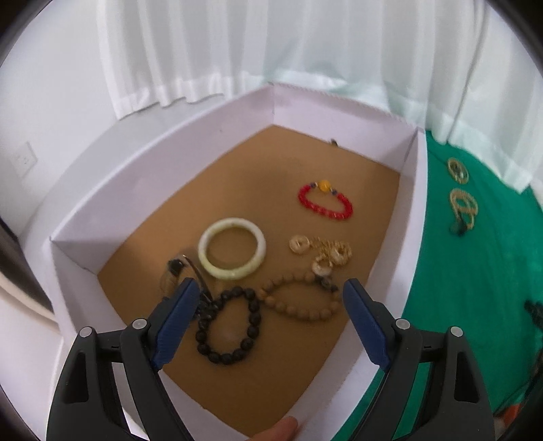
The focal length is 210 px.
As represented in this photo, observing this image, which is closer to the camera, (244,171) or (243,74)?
(244,171)

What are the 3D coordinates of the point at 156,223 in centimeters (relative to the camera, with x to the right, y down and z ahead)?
(-16.3, 0.1, 27.2)

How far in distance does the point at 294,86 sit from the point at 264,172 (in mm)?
191

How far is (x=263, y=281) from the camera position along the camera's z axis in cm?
21.9

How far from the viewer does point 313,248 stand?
242 millimetres

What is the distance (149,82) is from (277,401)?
2.997 feet

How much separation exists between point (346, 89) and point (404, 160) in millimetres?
308

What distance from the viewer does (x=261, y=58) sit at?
1.398 ft

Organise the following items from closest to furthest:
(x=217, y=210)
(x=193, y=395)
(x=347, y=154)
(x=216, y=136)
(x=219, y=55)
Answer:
(x=193, y=395) < (x=217, y=210) < (x=216, y=136) < (x=347, y=154) < (x=219, y=55)

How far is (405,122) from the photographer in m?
0.26

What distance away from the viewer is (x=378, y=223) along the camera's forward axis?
26.3cm

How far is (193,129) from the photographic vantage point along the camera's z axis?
0.27m

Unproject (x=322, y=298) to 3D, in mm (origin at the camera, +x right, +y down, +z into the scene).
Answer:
(56, 80, 205)

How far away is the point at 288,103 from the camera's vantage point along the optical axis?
373 mm

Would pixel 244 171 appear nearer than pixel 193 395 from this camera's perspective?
No

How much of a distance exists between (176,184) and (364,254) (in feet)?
0.94

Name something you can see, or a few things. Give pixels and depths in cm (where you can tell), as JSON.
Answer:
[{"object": "white box", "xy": [415, 190], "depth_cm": 16.7}, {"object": "black bead bracelet", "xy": [229, 325]}, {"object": "red bead bracelet", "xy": [326, 200]}, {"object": "pale jade bangle", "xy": [233, 247]}, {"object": "tan bead bracelet", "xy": [301, 299]}]

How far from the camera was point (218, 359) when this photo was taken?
0.16m
